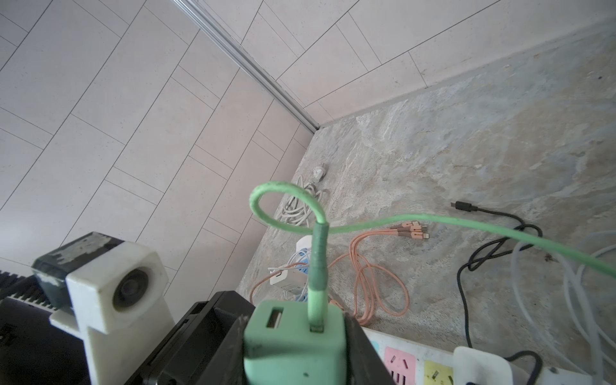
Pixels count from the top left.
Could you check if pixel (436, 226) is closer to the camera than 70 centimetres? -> yes
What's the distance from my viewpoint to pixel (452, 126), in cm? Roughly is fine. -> roughly 35 centimetres
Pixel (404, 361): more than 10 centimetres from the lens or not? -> yes
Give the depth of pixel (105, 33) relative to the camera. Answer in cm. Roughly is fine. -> roughly 53 centimetres
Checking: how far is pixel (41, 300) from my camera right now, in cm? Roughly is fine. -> roughly 11 centimetres
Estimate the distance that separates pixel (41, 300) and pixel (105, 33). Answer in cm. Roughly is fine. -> roughly 69 centimetres
